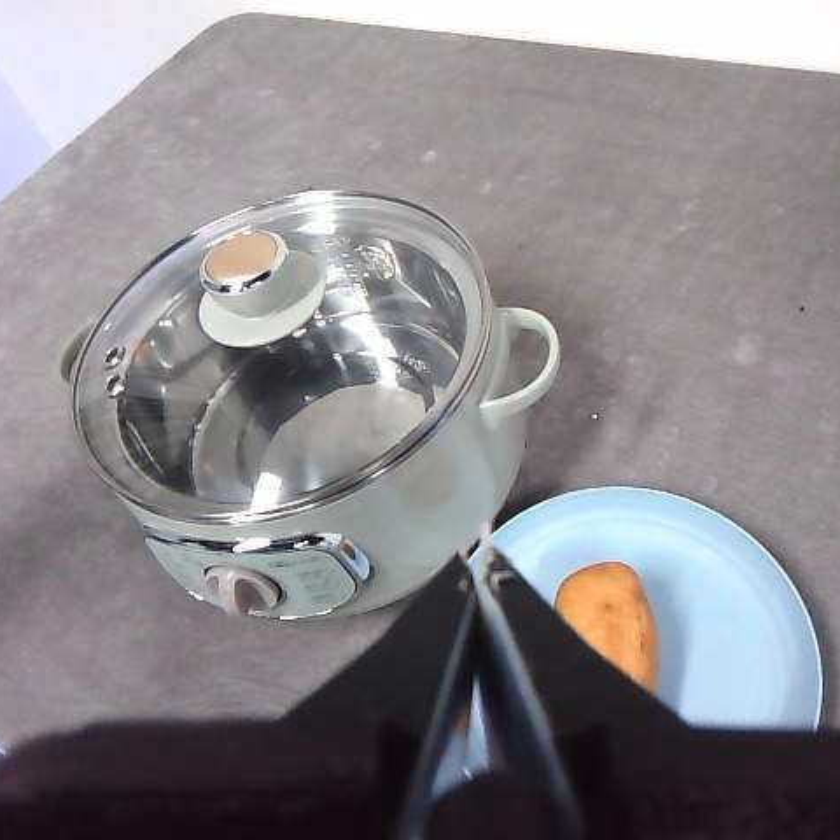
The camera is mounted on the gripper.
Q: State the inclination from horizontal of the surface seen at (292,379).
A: 67 degrees
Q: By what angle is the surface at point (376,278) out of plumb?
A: 19 degrees
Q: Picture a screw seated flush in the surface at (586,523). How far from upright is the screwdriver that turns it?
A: 32 degrees
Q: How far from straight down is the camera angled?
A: 39 degrees
